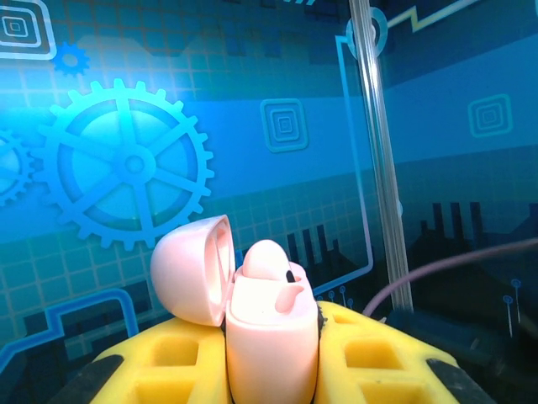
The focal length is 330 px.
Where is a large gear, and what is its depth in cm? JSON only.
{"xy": [87, 170], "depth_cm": 51.9}
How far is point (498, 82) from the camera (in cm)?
62.1
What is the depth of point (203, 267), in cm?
7.2
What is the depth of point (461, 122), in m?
0.693
